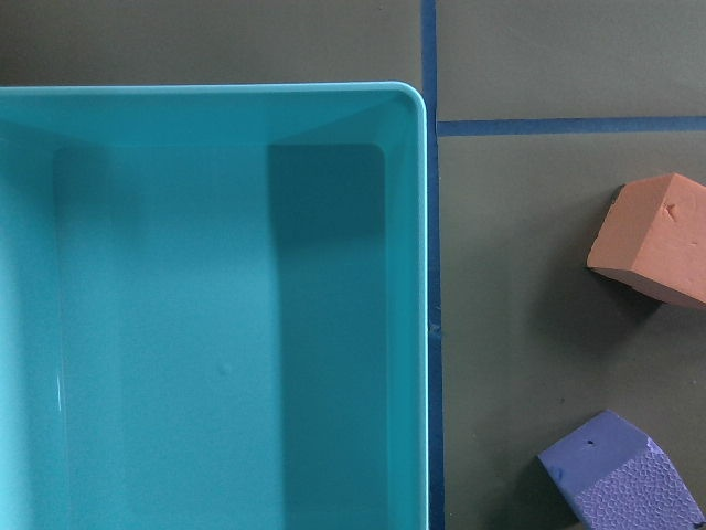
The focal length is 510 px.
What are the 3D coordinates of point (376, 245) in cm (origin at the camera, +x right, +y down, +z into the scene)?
(1.6, -1.5, 34.6)

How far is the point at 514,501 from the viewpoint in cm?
36.1

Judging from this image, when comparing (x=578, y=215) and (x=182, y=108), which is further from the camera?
(x=578, y=215)

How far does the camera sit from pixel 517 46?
0.340 m

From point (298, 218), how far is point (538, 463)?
0.239 m

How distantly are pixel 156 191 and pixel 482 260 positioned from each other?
223 millimetres

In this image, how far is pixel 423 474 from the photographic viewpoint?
0.256m

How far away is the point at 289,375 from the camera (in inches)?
13.79

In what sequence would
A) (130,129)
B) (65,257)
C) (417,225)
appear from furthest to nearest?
1. (65,257)
2. (130,129)
3. (417,225)

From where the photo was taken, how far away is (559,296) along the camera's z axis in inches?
13.86

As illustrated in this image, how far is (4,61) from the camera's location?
33.4 cm

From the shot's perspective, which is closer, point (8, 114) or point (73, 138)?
point (8, 114)

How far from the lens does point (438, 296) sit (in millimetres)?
350

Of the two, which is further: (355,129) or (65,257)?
(65,257)

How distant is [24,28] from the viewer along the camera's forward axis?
33.3cm

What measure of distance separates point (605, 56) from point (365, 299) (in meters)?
0.228

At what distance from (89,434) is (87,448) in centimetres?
1.0

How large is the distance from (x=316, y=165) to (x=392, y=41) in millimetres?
95

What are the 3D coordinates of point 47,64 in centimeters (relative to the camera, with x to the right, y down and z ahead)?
(-20.0, -13.3, 33.4)

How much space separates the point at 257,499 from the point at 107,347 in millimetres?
146

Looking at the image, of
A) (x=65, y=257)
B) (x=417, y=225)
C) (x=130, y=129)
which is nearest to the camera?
(x=417, y=225)

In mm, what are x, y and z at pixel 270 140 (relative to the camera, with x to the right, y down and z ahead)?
(-53, -82, 331)

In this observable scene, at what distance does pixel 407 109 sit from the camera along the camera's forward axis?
0.257m
